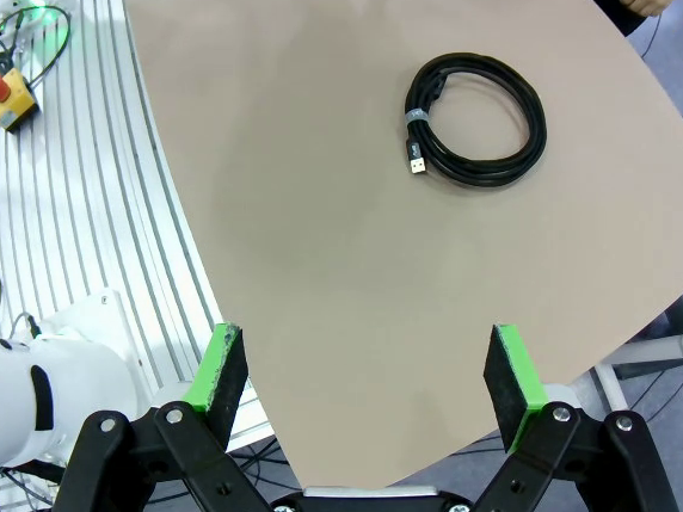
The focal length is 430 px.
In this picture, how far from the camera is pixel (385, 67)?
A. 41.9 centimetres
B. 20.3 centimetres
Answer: A
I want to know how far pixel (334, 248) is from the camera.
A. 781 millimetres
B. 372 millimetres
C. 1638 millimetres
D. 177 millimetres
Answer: B
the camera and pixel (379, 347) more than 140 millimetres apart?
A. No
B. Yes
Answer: B
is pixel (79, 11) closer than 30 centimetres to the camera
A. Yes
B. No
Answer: B
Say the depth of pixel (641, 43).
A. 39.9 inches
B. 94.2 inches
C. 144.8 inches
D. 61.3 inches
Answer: D
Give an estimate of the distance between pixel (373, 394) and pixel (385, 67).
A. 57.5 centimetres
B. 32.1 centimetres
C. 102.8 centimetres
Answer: B
